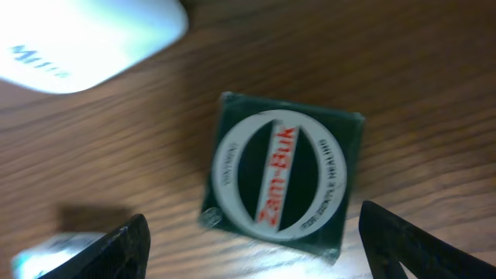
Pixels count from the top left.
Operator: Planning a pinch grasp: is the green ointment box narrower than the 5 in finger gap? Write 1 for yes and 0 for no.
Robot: 1
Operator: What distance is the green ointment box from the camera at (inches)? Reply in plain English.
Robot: Estimated at 4.1 in.
